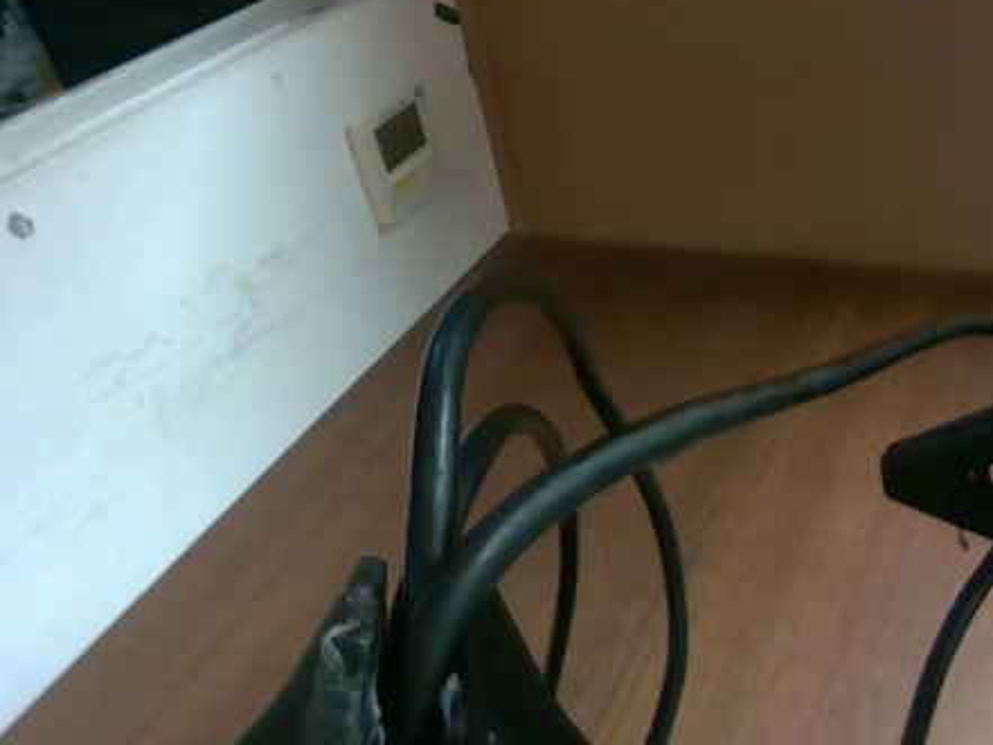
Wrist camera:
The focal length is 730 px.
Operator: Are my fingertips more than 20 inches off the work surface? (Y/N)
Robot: N
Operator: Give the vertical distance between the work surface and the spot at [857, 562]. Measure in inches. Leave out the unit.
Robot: 0.0
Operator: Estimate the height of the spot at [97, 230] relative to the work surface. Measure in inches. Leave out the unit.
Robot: 11.8
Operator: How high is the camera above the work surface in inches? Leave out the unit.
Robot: 18.8
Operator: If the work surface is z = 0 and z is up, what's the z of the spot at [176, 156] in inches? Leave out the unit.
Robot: 12.5
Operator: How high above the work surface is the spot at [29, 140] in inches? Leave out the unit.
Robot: 14.9
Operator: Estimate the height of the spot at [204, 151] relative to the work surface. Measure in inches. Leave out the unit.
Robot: 12.2
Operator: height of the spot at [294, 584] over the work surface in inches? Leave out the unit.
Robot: 0.0
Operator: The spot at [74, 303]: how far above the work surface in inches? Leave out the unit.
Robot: 10.2
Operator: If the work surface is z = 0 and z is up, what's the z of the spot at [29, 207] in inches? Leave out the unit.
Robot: 13.3
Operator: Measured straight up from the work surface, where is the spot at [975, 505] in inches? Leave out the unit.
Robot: 11.4
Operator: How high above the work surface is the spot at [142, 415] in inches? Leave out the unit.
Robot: 5.6
